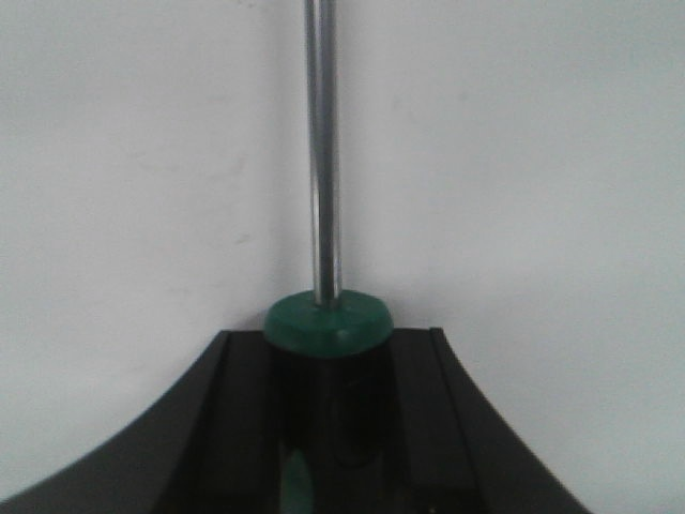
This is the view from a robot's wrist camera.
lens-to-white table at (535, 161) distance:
126 mm
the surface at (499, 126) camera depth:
124 mm
